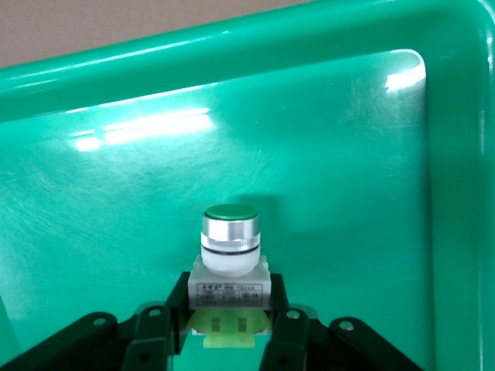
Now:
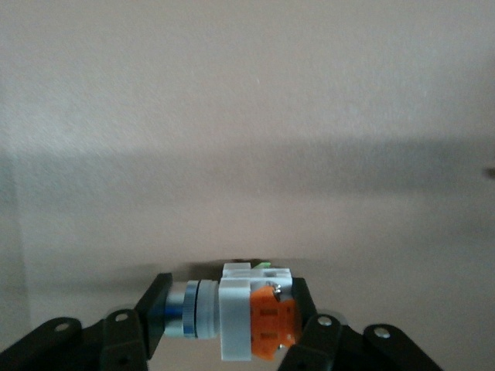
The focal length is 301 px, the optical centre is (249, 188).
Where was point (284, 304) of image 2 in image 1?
moved
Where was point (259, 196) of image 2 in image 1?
out of view
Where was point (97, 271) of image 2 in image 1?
out of view
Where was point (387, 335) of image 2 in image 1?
on the gripper
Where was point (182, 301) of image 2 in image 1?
moved
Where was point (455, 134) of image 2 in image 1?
out of view
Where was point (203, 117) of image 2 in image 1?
out of view
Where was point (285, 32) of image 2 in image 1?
out of view
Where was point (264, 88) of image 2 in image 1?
out of view
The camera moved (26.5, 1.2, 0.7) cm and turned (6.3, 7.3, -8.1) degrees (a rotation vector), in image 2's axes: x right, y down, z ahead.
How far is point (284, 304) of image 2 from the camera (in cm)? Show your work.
Same point in image 1: it moved, so can't triangulate
Depth by eye ≈ 13.3 cm
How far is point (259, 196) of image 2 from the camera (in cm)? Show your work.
Same point in image 1: out of view, so can't triangulate
Depth by eye ≈ 16.3 cm
